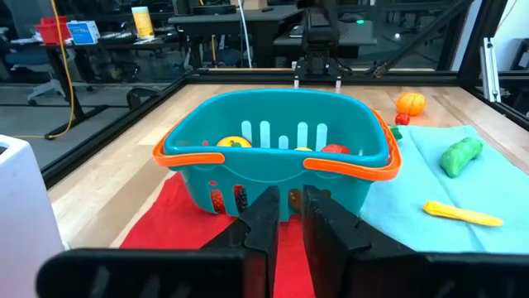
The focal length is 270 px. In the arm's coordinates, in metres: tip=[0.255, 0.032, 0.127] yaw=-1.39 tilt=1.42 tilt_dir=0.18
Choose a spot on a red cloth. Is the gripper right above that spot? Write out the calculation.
Red cloth: pixel (175, 226)
Spot straight below the gripper: below the image
Gap right in the image: about -0.114 m
Gap up in the image: about 0.131 m
Image right, in the arm's axes = (cos(yaw), sin(yaw)) = (cos(-1.39), sin(-1.39)) = (0.180, -0.984)
Image up, in the arm's axes = (-sin(yaw), cos(yaw)) = (0.984, 0.180)
Move = gap right * image right + gap up * image up = -0.114 * (0.180, -0.984) + 0.131 * (0.984, 0.180) = (0.108, 0.136) m
Target = tip + move = (0.255, 0.032) + (0.108, 0.136) = (0.363, 0.168) m
Distance to move = sqrt(0.108^2 + 0.136^2) = 0.174 m
Lined up (within 0.02 m)? 0.174 >= 0.02, so no
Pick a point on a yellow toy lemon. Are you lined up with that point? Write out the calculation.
Yellow toy lemon: pixel (237, 140)
Spot straight below the gripper: below the image
Gap right in the image: about -0.052 m
Gap up in the image: about 0.233 m
Image right, in the arm's axes = (cos(yaw), sin(yaw)) = (cos(-1.39), sin(-1.39)) = (0.180, -0.984)
Image up, in the arm's axes = (-sin(yaw), cos(yaw)) = (0.984, 0.180)
Move = gap right * image right + gap up * image up = -0.052 * (0.180, -0.984) + 0.233 * (0.984, 0.180) = (0.220, 0.093) m
Target = tip + move = (0.255, 0.032) + (0.220, 0.093) = (0.475, 0.125) m
Distance to move = sqrt(0.220^2 + 0.093^2) = 0.239 m
Lined up (within 0.02 m)? 0.239 >= 0.02, so no
